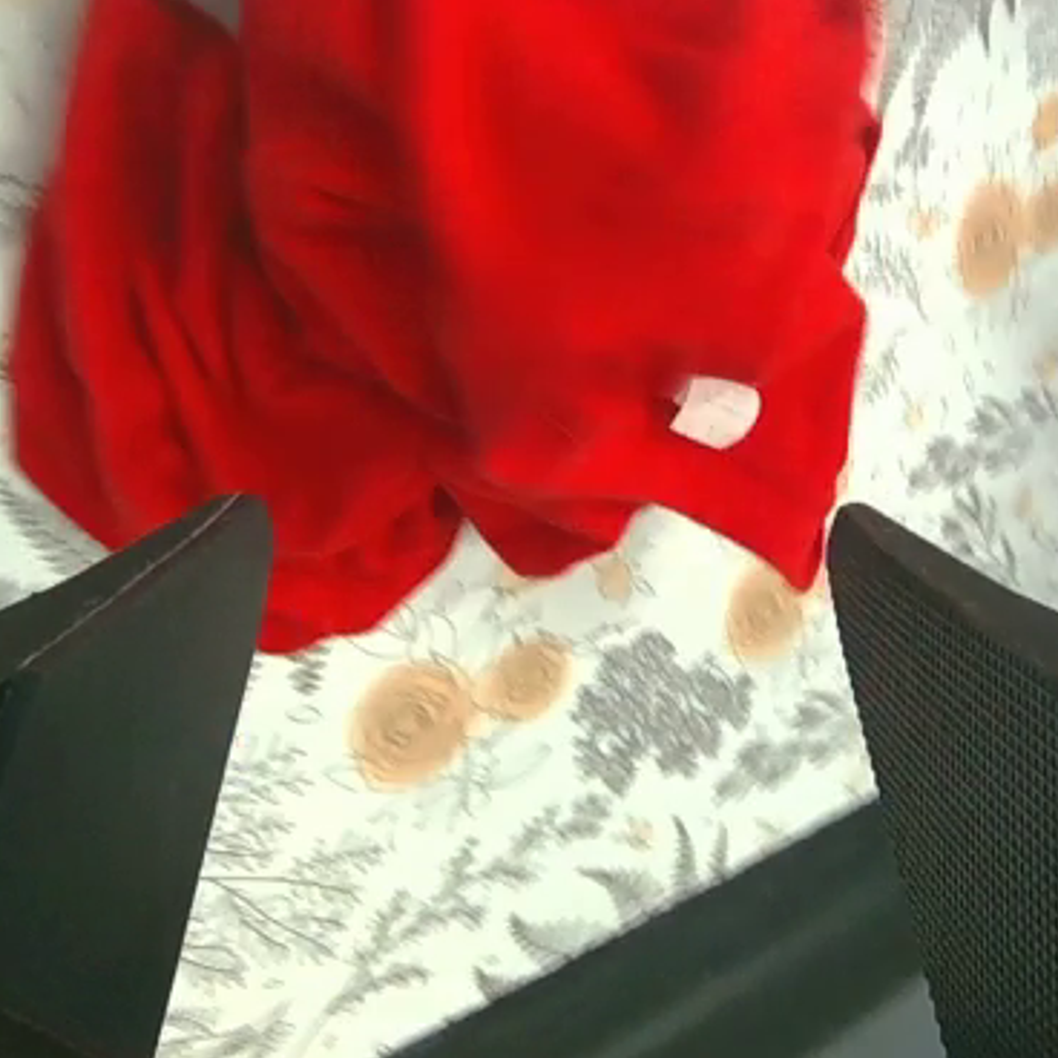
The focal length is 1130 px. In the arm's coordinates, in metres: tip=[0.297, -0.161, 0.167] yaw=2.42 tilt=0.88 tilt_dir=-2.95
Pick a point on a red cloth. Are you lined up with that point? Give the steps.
Red cloth: pixel (383, 265)
Where the gripper would land, going straight down: (196, 367)
Offset right in the picture ≈ 0.024 m
Offset up in the picture ≈ 0.025 m
Picture right, in the arm's axes = (cos(yaw), sin(yaw)) = (cos(2.42), sin(2.42)) = (-0.751, 0.661)
Picture up, in the arm's axes = (-sin(yaw), cos(yaw)) = (-0.661, -0.751)
Move = offset right × picture right + offset up × picture up = 0.024 × (-0.751, 0.661) + 0.025 × (-0.661, -0.751) = (-0.035, -0.003) m
Target = tip + move = (0.297, -0.161) + (-0.035, -0.003) = (0.262, -0.164) m
Distance to move = √((-0.035)² + (-0.003)²) = 0.035 m
Lined up (within 0.02 m)? 0.035 ≥ 0.02, so no
